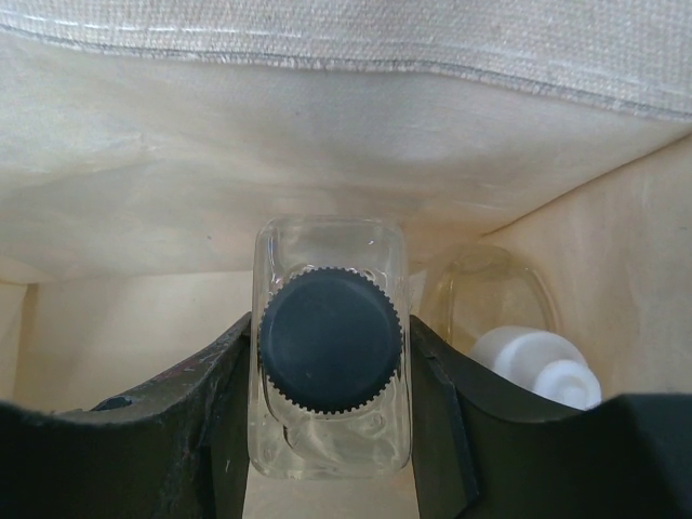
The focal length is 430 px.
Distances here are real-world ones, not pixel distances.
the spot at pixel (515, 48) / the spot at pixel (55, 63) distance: 9.5 cm.
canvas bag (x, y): (324, 141)
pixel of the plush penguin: Not in frame.
